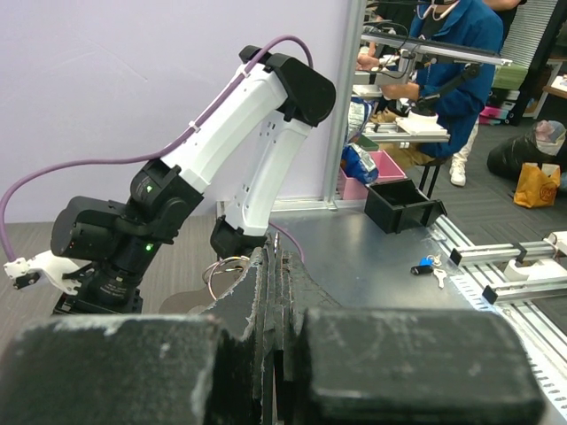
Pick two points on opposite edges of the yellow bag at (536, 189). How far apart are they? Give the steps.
Real span ~ 33.0 cm
Edges: (532, 207), (543, 165)
Apparent span = sqrt((543 - 532)**2 + (207 - 165)**2) = 43 px
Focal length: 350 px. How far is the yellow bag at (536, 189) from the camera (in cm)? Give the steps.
Distance = focal length * real span / apparent span = 350 * 33.0 / 43 = 268.6 cm
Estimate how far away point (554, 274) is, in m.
0.740
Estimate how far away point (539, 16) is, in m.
3.770
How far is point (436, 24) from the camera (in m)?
1.274
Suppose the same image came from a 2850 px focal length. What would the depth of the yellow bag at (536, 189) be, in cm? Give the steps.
Distance = focal length * real span / apparent span = 2850 * 33.0 / 43 = 2187.2 cm
